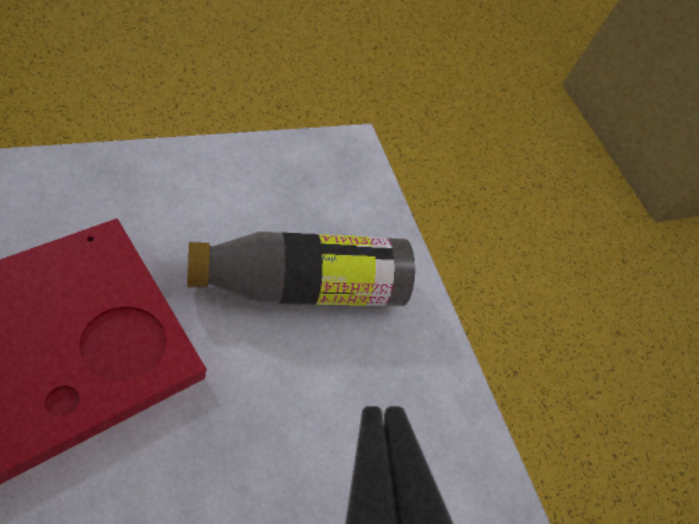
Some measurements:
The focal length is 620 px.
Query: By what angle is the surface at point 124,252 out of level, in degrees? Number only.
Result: 0
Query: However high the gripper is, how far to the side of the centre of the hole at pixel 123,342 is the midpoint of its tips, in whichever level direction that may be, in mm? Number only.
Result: 150
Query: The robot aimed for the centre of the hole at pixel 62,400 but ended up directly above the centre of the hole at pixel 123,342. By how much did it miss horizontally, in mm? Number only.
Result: 47
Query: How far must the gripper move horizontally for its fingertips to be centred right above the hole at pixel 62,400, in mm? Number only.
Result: 144
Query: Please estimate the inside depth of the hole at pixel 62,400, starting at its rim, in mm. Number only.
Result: 5
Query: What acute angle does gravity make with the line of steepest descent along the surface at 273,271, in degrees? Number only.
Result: 53
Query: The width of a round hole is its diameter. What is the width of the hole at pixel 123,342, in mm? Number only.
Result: 50
